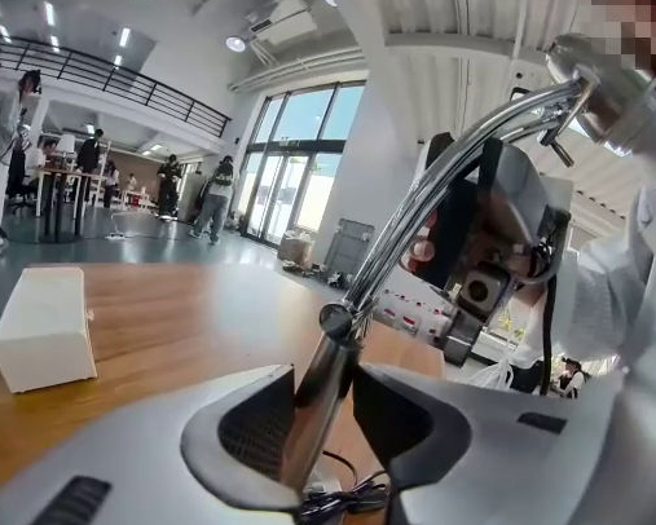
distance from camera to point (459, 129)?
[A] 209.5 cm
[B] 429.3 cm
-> A
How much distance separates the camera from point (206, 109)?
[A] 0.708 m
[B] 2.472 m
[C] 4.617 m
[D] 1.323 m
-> C
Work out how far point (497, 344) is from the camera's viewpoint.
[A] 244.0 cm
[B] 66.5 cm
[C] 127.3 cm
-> A
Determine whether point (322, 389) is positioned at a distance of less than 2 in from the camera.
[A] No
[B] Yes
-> A
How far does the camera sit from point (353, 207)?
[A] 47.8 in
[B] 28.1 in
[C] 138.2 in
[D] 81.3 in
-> C
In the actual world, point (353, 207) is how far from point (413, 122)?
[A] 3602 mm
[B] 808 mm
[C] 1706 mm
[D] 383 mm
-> C
